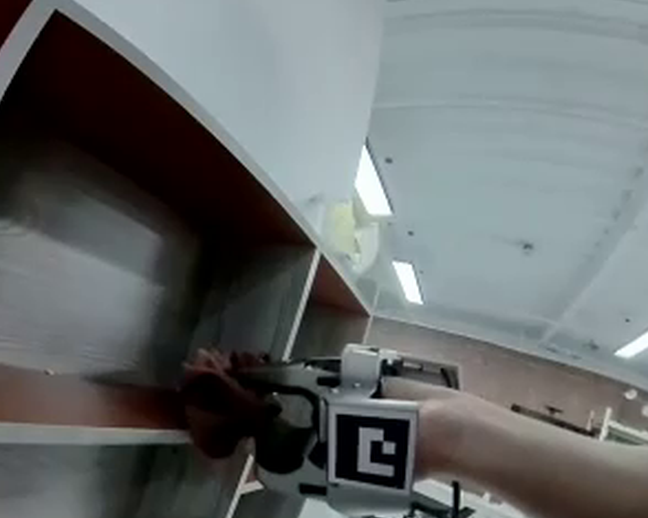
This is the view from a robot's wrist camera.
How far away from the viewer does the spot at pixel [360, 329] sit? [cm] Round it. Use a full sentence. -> From where the picture was taken, the spot at pixel [360, 329] is about 59cm away.
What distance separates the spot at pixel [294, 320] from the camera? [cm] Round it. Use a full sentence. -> The depth of the spot at pixel [294, 320] is 35cm.
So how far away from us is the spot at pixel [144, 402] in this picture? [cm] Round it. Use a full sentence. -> The camera is separated from the spot at pixel [144, 402] by 24cm.
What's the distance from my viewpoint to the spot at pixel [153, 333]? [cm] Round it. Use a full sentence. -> The spot at pixel [153, 333] lies at roughly 33cm from the camera.
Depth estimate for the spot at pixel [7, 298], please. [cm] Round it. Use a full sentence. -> The depth at the spot at pixel [7, 298] is 19cm.
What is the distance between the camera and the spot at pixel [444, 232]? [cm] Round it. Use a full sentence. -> The spot at pixel [444, 232] lies at roughly 372cm from the camera.
